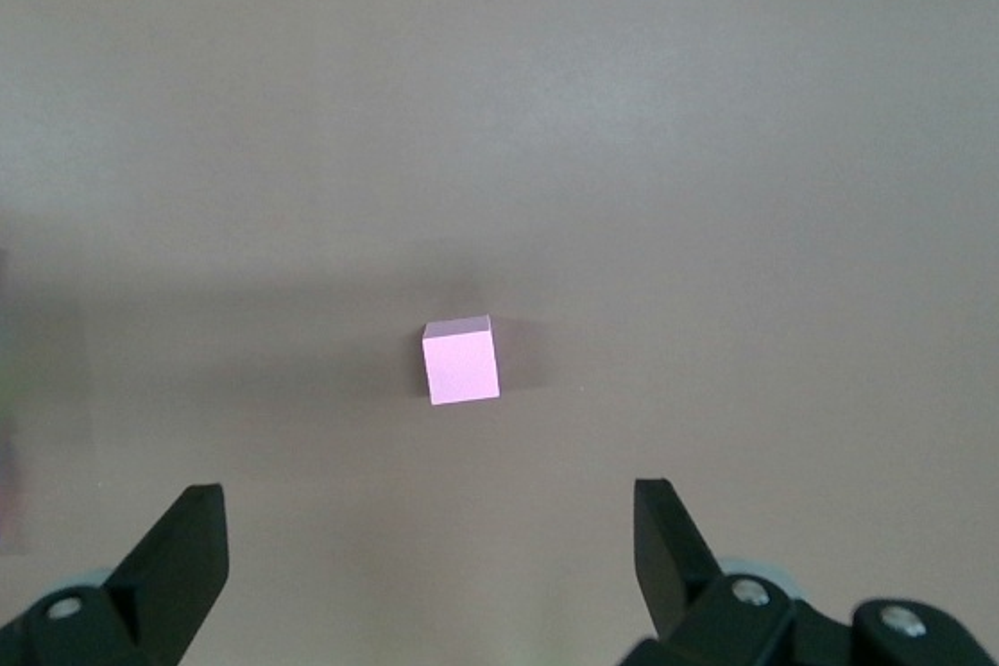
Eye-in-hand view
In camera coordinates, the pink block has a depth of 605mm.
